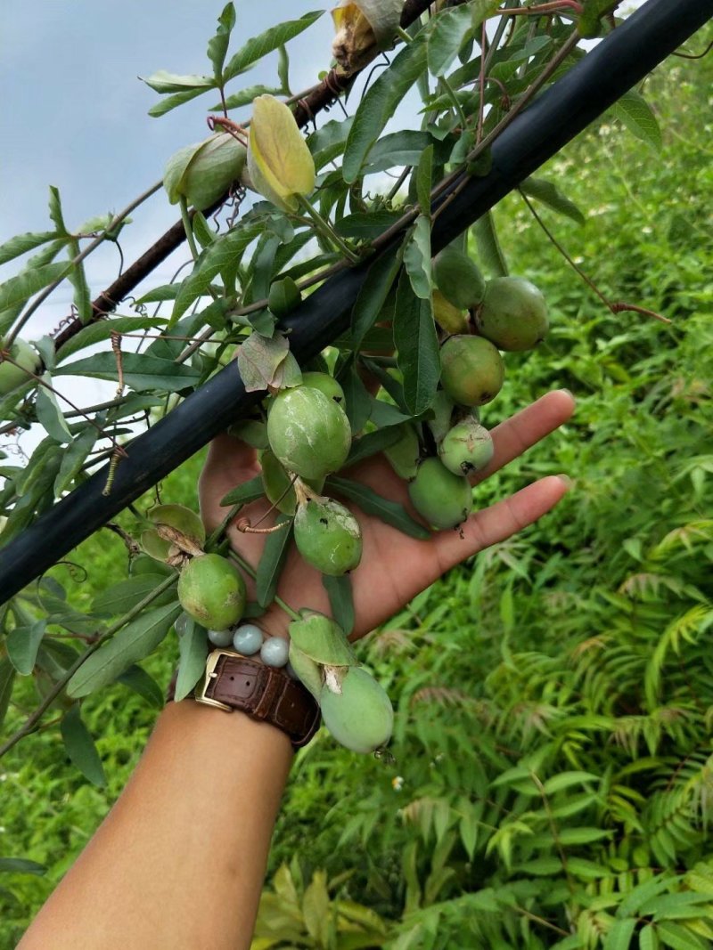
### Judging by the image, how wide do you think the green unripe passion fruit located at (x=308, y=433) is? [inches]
1.4 in

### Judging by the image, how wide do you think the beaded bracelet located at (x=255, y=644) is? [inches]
0.5 in

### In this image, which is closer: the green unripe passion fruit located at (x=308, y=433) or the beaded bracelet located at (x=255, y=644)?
the green unripe passion fruit

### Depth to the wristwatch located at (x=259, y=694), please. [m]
0.584 m

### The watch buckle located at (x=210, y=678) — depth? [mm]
586 mm

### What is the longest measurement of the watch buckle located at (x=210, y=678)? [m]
0.026 m

